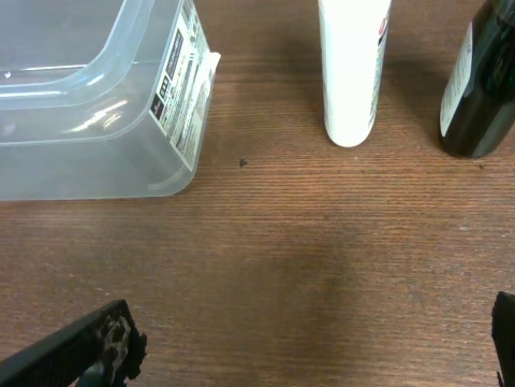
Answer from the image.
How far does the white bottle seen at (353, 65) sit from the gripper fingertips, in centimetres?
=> It measures 10.9 cm.
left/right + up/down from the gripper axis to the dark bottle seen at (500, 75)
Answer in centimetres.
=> Shift 8.4 cm to the right and 5.5 cm up.
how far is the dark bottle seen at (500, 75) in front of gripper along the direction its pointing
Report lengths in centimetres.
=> About 8.1 cm, forward only.
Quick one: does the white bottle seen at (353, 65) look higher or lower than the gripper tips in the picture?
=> The white bottle seen at (353, 65) is higher in the picture.
